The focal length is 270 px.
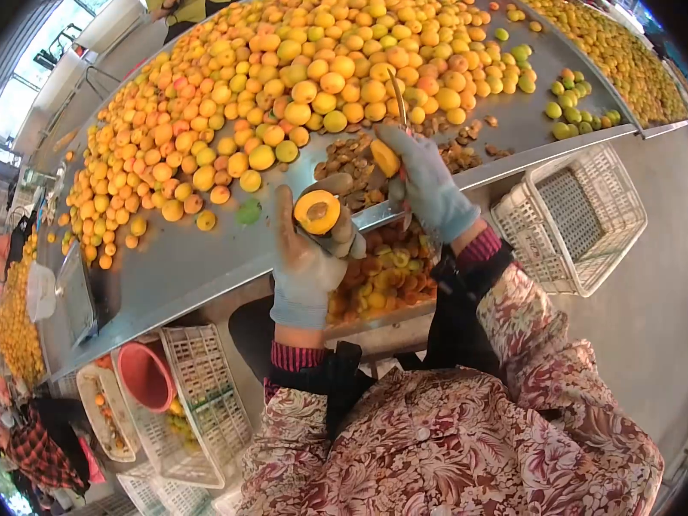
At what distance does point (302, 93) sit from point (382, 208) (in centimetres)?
24.7

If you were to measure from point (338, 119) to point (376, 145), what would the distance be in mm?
196

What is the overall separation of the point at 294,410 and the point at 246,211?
34.9cm

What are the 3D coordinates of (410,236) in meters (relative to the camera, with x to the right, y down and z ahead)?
(0.182, -0.059, 0.712)

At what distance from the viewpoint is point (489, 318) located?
25.1 centimetres

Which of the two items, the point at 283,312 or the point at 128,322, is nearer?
the point at 283,312

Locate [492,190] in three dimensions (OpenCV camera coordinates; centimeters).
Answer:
(47.4, -22.3, 73.4)

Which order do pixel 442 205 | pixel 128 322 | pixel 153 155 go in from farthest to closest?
pixel 128 322, pixel 153 155, pixel 442 205

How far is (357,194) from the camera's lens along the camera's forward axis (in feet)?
1.361

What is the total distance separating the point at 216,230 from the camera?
46.6 cm

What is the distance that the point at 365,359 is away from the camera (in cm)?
84.4

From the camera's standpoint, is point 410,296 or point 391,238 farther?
point 391,238

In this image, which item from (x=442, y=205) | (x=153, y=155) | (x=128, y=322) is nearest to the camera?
(x=442, y=205)

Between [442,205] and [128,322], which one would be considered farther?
[128,322]

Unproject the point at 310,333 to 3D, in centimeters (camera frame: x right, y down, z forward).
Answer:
(-3.7, 8.2, 27.8)

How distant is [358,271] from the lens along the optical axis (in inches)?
24.82

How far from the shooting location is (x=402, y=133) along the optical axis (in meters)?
0.247

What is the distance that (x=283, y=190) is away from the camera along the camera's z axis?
25.7 cm

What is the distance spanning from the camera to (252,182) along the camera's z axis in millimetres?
428

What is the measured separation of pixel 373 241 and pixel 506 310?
1.551 ft

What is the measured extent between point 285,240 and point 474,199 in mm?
690

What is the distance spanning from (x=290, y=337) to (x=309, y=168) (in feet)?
1.034

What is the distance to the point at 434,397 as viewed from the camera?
23.3 cm
